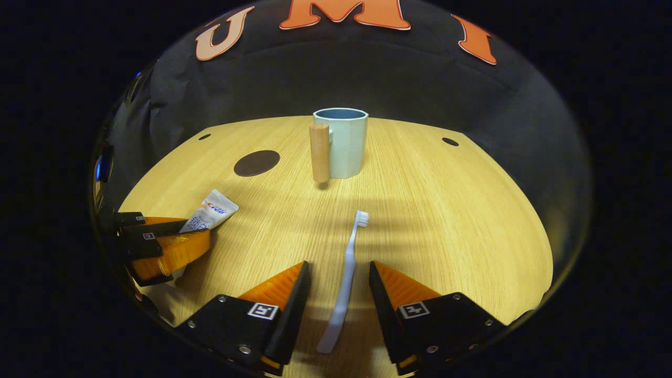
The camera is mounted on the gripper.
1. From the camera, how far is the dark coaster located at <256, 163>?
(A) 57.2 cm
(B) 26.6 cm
B
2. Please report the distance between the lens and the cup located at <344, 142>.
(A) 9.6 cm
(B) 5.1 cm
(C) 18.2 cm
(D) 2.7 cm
C
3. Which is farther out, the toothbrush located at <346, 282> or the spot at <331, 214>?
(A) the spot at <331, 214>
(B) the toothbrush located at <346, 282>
A
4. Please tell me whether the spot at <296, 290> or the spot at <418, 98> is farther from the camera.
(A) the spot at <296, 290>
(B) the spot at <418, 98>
B
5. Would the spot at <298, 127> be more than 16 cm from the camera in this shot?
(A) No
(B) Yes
B
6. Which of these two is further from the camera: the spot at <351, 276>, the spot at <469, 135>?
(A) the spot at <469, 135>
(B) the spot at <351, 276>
A
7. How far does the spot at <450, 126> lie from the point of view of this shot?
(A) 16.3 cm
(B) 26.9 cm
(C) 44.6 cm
C
